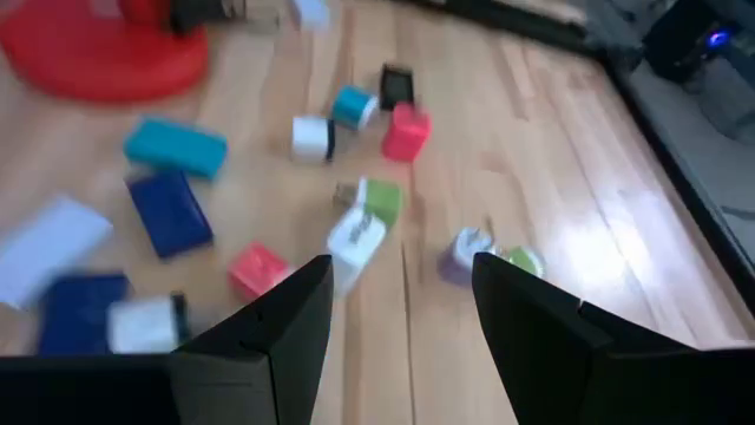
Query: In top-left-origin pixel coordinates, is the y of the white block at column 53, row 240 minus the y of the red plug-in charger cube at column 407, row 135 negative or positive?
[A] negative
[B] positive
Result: [B] positive
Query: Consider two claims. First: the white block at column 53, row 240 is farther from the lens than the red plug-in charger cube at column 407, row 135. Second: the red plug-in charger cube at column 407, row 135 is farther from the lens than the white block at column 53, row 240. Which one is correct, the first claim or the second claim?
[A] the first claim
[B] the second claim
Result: [B] the second claim
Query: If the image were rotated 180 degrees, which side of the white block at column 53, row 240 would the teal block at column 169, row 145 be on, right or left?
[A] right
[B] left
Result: [B] left
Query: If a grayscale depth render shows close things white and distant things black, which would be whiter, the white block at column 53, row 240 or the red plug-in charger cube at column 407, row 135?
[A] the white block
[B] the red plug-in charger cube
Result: [A] the white block
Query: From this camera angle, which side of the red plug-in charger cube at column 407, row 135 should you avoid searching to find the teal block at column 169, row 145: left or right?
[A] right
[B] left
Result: [A] right
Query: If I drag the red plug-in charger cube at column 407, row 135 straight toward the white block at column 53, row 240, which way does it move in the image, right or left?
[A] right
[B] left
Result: [B] left
